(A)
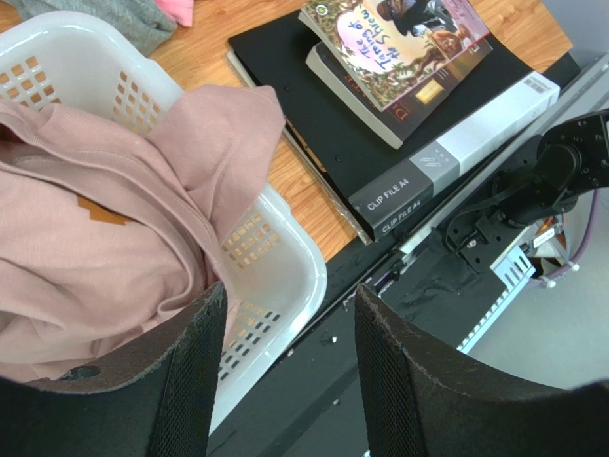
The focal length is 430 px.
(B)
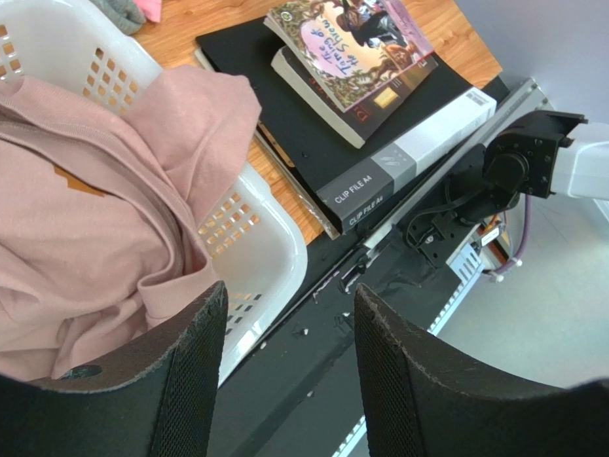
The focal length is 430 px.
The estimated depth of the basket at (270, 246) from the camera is 30.8 cm.
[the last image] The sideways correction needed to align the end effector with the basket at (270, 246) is 1.6 cm left.
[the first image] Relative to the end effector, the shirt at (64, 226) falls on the left.
